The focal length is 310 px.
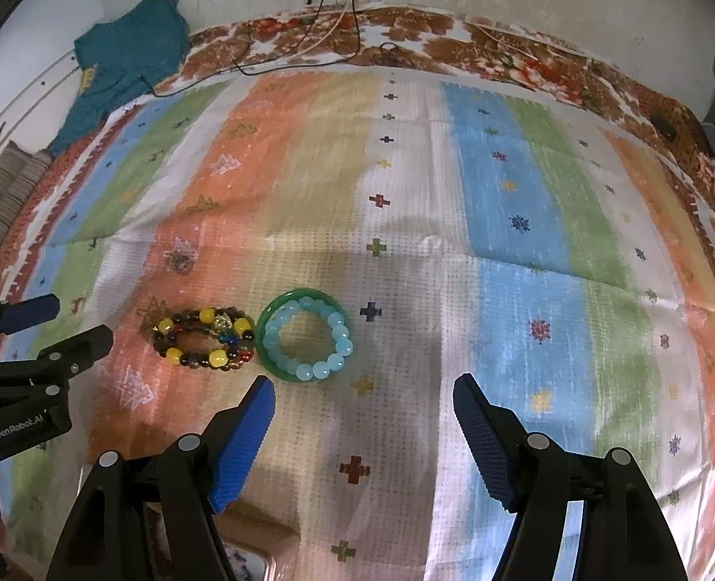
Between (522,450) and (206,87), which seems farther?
(206,87)

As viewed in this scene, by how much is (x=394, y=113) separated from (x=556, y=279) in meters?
0.292

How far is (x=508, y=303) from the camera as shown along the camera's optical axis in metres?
0.228

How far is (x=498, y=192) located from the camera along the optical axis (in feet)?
0.965

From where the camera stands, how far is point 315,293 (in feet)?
0.775

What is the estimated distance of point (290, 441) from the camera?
18.8 cm

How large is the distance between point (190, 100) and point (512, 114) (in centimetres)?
56.2

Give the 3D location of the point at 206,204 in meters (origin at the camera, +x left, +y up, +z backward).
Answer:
(0.163, 0.094, -0.296)

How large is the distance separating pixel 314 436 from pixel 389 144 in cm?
30.9

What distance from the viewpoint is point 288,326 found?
0.229 metres

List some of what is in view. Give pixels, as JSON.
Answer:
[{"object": "small ring", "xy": [180, 261]}, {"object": "multicoloured bead bracelet", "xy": [203, 344]}, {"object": "metal tin", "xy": [258, 574]}, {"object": "pale blue bead bracelet", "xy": [308, 341]}, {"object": "green bangle", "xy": [295, 296]}]

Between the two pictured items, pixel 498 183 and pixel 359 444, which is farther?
pixel 498 183

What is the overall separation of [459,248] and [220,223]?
226 mm

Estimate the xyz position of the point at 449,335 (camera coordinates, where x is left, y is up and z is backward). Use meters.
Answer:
(-0.067, -0.033, -0.218)

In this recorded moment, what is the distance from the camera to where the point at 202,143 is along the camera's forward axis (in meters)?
0.351

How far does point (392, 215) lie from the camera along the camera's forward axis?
27.2cm

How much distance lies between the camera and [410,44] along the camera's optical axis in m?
0.500

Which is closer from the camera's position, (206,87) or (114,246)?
(114,246)
